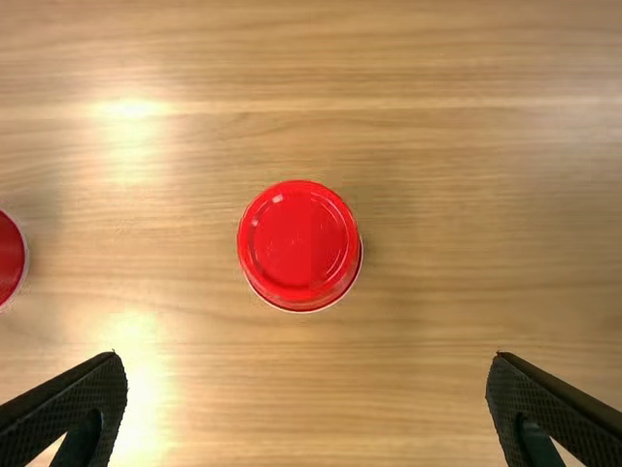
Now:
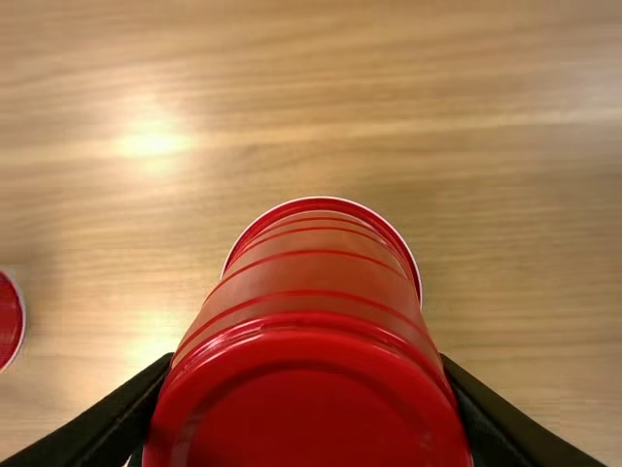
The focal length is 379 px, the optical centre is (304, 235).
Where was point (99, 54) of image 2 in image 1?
[108, 27]
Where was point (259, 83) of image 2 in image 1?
[250, 60]
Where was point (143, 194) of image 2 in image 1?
[143, 151]
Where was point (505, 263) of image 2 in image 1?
[455, 221]
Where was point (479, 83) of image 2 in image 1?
[438, 70]
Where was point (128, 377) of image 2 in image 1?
[122, 312]
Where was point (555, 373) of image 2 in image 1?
[493, 314]
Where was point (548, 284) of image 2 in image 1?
[490, 240]
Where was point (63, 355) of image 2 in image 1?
[62, 292]
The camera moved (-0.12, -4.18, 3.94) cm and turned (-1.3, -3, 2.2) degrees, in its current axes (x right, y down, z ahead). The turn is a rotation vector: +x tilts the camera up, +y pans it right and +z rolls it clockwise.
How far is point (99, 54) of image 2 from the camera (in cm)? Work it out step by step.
Same point in image 1: (108, 27)
Lens distortion: small
Without the rotation = (108, 27) rotated by (1.3, 3, -2.2) degrees = (122, 28)
Parallax in y = 28 − 54 = -26 px
Pixels from centre = 28 − 235 = -207 px
Depth = (focal length × move down − pixels from centre × move ahead) ÷ parallax = (379 × (-4.18) − (-207) × 3.94) ÷ (-26) = (-1584.22 − (-815.58)) ÷ (-26) = -768.64 ÷ (-26) = 29.6 cm
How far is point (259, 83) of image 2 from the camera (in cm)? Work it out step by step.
Same point in image 1: (250, 60)
Lens distortion: small
Without the rotation = (250, 60) rotated by (1.3, 3, -2.2) degrees = (263, 52)
Parallax in y = 52 − 83 = -31 px
Pixels from centre = 52 − 235 = -183 px
Depth = (focal length × move down − pixels from centre × move ahead) ÷ parallax = (379 × (-4.18) − (-183) × 3.94) ÷ (-31) = (-1584.22 − (-721.02)) ÷ (-31) = -863.2 ÷ (-31) = 27.8 cm
